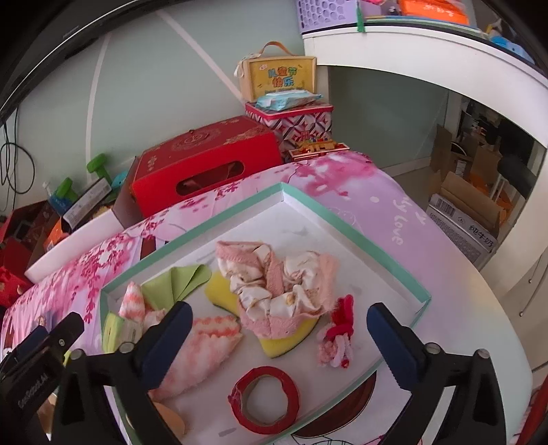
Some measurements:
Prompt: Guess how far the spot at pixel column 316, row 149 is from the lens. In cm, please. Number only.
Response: 49.3

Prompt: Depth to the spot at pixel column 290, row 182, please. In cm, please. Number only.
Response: 32.5

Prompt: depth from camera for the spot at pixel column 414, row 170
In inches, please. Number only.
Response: 45.6

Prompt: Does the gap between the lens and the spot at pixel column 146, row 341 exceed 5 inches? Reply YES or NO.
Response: NO

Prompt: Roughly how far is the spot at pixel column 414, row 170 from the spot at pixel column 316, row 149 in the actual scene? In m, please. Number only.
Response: 1.099

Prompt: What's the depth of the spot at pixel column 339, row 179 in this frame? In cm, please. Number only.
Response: 31.9

